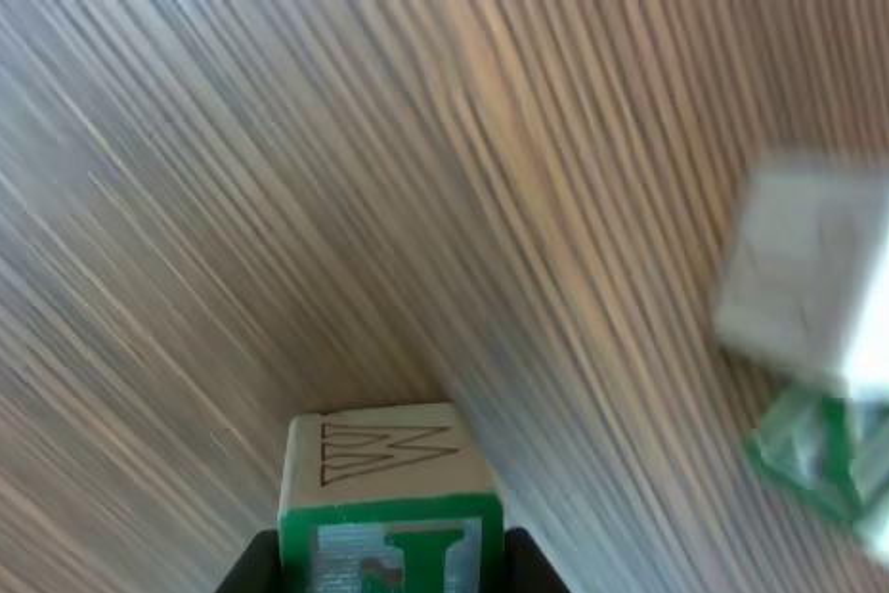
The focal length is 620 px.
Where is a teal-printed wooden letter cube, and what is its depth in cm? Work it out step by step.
Location: (390, 515)
Opposite edges: (281, 553), (502, 533)
Size in pixels = √((502 - 281)² + (553 - 533)²) = 222 px
True size ≈ 2.8 cm
Distance = focal length · true size / size in pixels = 620 · 2.8 / 222 = 7.8 cm
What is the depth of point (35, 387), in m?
0.097
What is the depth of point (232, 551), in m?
0.113
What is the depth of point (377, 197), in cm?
9.5
